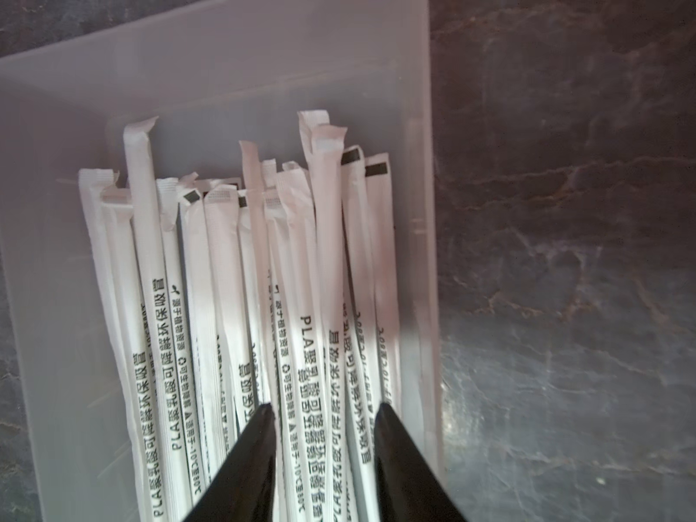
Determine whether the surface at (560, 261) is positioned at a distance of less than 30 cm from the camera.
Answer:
yes
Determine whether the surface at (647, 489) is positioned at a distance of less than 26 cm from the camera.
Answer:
yes
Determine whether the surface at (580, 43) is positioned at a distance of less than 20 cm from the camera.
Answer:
yes
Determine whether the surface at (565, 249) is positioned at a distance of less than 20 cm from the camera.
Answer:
yes
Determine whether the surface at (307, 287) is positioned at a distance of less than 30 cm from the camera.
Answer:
yes
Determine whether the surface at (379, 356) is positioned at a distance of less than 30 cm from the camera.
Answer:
yes
